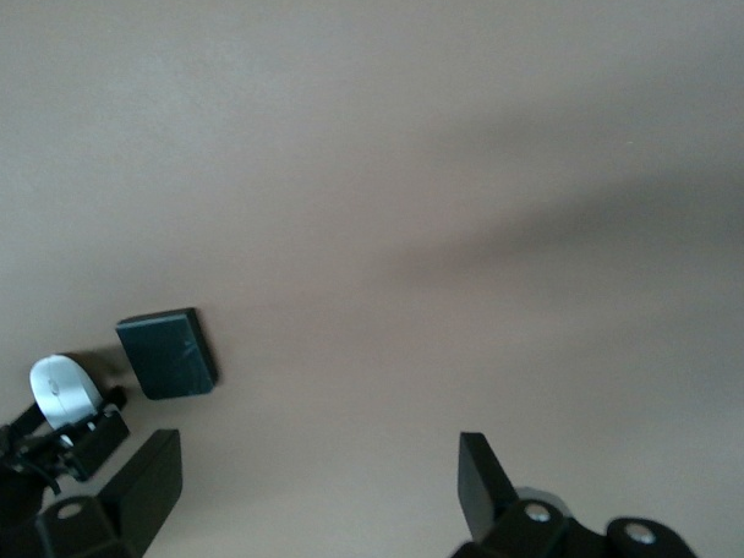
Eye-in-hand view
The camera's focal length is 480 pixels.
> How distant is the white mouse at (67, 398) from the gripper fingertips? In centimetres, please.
That's about 36.7cm.
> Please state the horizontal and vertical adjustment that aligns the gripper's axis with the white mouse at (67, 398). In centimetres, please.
Move 24.8cm left and 8.5cm down.
